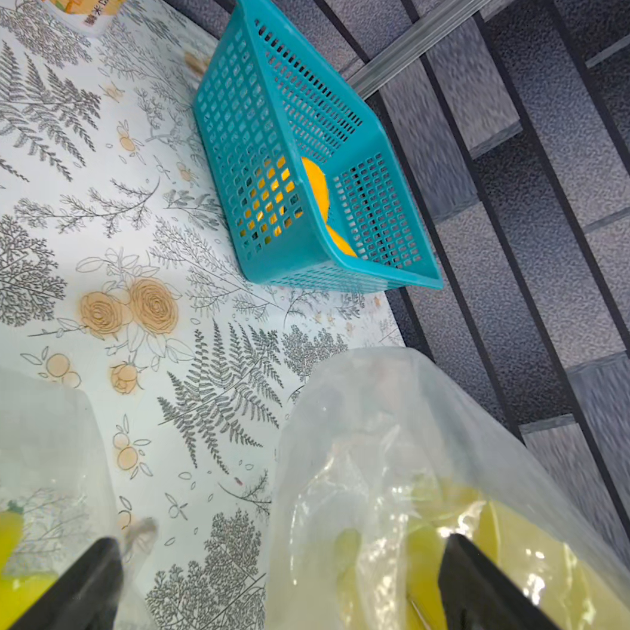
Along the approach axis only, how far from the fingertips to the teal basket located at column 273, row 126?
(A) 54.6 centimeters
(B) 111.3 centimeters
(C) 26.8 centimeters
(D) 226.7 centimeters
(C) 26.8 centimeters
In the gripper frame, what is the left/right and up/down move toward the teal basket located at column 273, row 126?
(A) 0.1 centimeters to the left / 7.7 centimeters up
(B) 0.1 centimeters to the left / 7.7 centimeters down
(A) 0.1 centimeters to the left / 7.7 centimeters up
